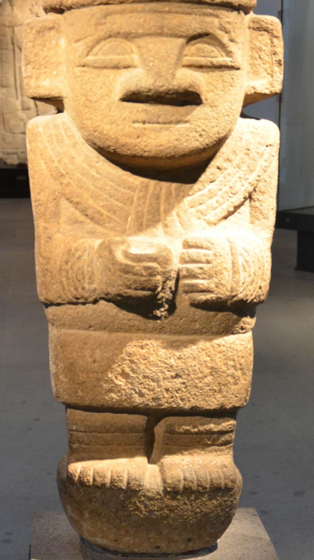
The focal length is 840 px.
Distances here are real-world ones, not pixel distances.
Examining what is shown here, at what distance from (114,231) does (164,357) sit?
35cm

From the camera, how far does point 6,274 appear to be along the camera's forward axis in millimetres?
6855

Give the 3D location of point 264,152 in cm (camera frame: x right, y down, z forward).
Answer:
(28, -33, 219)

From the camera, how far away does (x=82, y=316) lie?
2193 millimetres

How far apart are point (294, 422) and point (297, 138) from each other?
4264mm

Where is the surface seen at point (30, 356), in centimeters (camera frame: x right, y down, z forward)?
(-73, 44, 482)

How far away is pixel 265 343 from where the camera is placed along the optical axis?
203 inches

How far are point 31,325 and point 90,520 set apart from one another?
10.7 feet

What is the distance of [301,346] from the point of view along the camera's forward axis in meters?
5.09

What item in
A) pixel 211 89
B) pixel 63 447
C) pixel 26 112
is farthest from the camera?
pixel 26 112

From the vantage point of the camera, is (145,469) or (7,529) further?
(7,529)

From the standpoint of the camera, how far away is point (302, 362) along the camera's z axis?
4812 millimetres

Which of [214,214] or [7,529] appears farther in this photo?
[7,529]

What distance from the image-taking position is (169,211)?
84.5 inches

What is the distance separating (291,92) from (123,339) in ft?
19.4

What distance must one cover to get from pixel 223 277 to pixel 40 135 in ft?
1.96

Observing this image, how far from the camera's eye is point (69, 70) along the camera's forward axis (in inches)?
83.3

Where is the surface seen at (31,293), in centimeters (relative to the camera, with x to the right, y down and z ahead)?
(-94, 10, 627)

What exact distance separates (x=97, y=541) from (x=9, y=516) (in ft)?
2.83

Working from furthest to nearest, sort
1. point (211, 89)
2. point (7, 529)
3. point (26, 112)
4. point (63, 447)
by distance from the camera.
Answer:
point (26, 112) > point (63, 447) > point (7, 529) > point (211, 89)

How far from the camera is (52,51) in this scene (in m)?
2.15

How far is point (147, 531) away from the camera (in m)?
2.25
